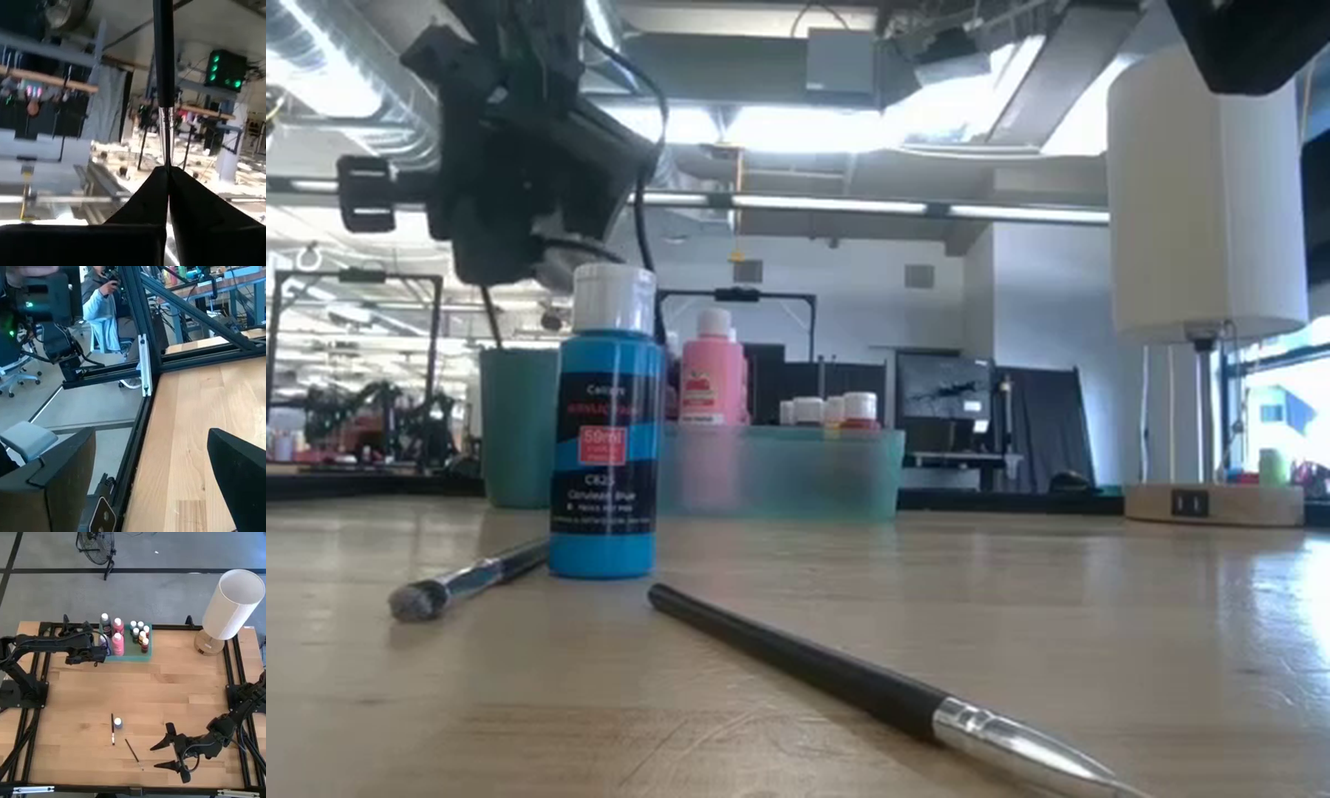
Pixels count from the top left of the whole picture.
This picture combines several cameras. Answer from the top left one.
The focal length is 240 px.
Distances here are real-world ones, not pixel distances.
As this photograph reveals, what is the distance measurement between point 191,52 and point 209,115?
3.004ft

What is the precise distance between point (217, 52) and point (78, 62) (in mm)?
1727

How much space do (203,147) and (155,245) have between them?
433.3 centimetres

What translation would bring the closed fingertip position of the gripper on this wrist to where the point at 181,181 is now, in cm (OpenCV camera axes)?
(0.3, -0.2, -2.2)

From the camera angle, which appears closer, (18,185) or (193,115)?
(193,115)

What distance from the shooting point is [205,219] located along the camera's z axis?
0.061 metres

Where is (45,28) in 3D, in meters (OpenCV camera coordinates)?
(-0.858, -1.028, 2.391)

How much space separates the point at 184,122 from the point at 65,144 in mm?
2138

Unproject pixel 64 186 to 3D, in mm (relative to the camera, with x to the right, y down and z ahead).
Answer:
(-1213, 956, 4310)

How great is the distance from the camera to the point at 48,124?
403.1cm

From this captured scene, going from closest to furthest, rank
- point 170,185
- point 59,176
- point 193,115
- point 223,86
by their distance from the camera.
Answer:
point 170,185 < point 223,86 < point 193,115 < point 59,176

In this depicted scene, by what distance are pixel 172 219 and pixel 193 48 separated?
333.5 centimetres

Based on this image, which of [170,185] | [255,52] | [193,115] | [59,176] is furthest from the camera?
[59,176]

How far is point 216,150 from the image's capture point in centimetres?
421.3

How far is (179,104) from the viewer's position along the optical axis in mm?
3209

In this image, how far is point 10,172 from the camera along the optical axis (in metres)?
4.069

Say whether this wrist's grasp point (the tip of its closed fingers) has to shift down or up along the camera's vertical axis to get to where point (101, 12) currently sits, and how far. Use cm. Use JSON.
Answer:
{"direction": "up", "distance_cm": 129.7}

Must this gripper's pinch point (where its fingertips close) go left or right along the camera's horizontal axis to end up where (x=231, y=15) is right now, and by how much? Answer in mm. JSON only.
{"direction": "right", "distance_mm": 856}

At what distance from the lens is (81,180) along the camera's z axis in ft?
14.685

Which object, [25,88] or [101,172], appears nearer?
[25,88]

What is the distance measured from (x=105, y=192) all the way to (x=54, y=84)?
2.400m

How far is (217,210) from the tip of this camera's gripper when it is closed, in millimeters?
45

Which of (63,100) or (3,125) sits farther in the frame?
(3,125)

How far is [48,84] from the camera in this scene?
2759 millimetres

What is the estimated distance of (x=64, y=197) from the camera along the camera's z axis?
11.741ft

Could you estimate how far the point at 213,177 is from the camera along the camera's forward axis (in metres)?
4.765

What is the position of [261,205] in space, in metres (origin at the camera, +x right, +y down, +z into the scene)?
(2.653, 1.490, 4.780)
